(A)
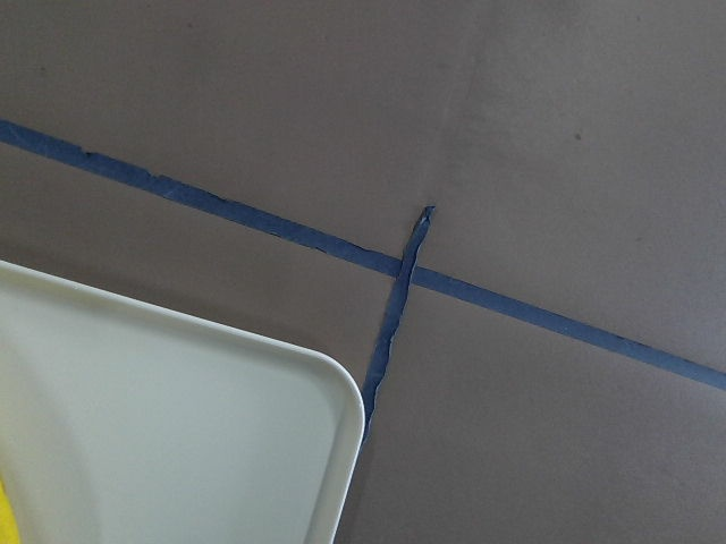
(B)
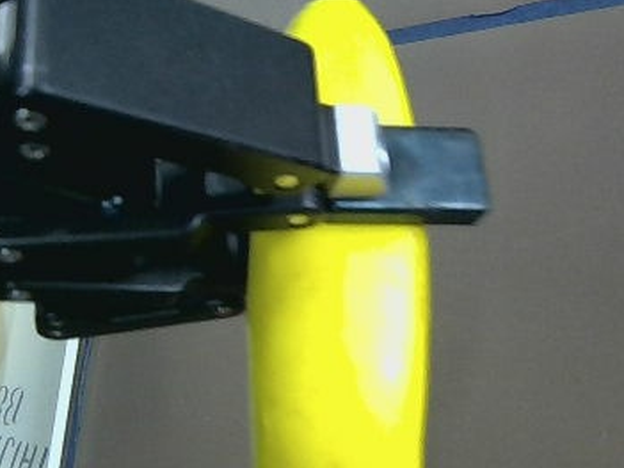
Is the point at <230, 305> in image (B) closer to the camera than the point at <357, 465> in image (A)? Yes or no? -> yes
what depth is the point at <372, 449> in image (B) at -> 0.186 metres
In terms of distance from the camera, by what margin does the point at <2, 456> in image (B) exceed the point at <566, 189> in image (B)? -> 0.235 metres
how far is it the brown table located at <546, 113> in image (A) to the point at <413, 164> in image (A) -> 0.090 metres
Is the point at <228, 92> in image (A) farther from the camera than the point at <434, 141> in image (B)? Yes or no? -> yes
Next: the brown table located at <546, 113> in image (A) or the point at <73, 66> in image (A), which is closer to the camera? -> the point at <73, 66> in image (A)
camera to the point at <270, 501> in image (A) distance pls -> 0.254 metres
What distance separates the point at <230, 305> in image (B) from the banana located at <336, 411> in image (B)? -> 0.043 metres
